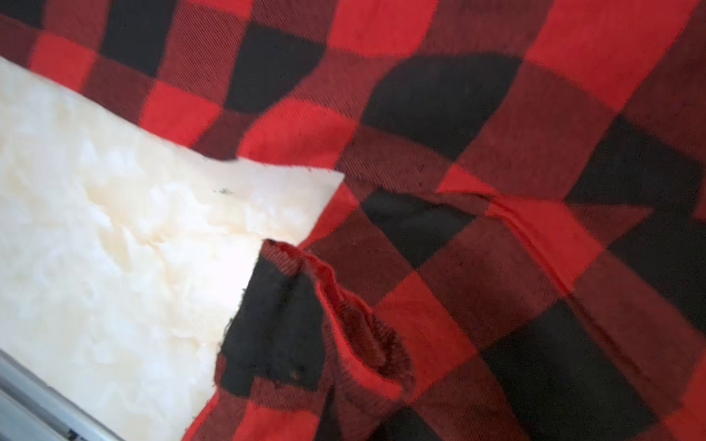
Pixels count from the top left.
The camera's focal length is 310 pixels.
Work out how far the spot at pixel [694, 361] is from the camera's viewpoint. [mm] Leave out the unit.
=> 107
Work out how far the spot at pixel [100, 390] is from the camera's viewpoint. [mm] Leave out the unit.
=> 162
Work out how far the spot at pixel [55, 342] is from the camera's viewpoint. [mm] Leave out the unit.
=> 168
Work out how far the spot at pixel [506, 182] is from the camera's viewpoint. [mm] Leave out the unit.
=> 119
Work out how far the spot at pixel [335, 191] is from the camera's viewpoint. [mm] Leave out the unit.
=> 137
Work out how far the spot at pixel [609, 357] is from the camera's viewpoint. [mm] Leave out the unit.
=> 111
